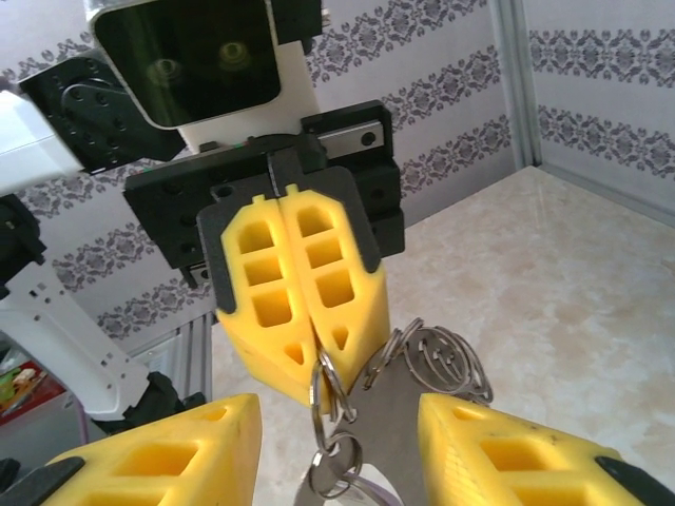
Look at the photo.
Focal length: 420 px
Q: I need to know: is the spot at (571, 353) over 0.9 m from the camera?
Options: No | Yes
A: No
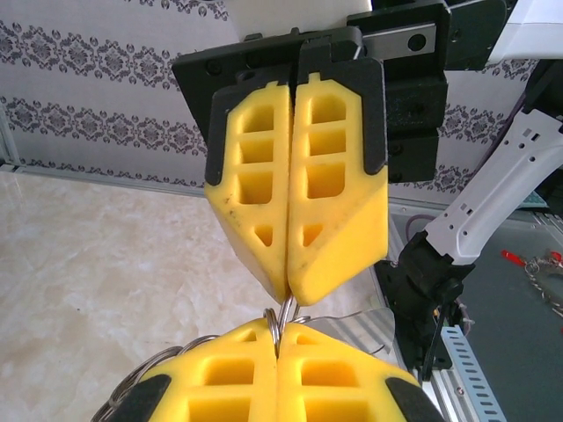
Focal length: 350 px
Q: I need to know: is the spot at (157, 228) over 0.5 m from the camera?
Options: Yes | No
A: Yes
